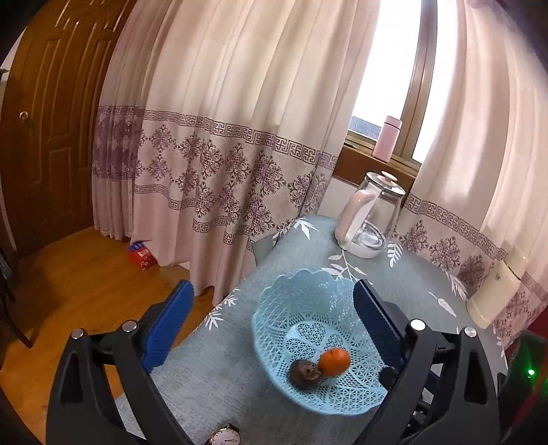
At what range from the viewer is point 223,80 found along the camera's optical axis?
1.967 ft

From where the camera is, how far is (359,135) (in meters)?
0.743

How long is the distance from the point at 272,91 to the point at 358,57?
0.319m

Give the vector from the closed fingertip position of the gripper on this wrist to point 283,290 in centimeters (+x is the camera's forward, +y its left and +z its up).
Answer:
(14.0, -1.5, -5.2)

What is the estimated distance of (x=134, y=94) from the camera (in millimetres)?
832

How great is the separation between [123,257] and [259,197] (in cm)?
102.6

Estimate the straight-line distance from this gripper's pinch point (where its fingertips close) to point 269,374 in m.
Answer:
0.106

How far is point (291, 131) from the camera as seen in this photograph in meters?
0.627

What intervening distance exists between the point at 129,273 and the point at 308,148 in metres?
1.175

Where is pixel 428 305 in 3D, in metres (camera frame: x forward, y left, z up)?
(0.368, -0.368, -0.191)

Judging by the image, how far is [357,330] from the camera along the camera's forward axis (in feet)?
0.915

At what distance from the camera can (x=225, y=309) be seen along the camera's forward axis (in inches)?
10.57

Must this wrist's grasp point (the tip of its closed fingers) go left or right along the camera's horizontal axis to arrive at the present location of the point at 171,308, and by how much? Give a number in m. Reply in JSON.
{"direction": "left", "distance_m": 0.046}

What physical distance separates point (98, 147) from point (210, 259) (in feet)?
3.265

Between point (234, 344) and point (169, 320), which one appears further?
point (234, 344)

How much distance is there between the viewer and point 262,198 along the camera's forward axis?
2.452ft

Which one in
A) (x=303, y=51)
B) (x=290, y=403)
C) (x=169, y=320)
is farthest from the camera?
(x=303, y=51)

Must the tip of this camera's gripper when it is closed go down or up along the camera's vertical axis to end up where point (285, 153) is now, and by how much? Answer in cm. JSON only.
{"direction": "up", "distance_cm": 26.6}

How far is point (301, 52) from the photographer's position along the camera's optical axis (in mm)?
517

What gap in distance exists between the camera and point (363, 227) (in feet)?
1.646

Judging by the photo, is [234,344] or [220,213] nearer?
[234,344]

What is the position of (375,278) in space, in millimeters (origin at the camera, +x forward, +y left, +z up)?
(421, -232, -120)

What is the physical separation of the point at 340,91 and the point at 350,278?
555mm

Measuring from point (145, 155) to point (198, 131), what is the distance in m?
0.342

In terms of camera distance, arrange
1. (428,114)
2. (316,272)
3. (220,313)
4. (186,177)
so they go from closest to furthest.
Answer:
(220,313)
(316,272)
(428,114)
(186,177)

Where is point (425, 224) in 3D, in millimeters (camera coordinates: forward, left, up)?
(577, -517, -1)

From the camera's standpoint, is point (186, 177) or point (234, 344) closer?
point (234, 344)
